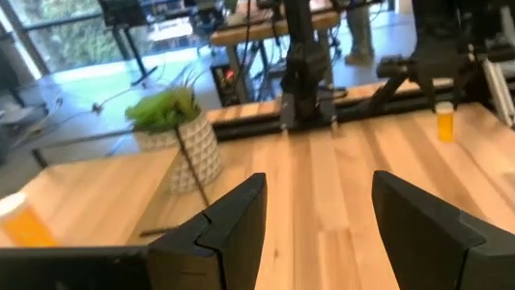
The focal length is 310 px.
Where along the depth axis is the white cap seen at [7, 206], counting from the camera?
0.245 meters.

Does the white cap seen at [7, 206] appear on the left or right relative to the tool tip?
Should be left.

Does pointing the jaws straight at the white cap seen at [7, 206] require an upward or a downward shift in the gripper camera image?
Down, in the camera frame.

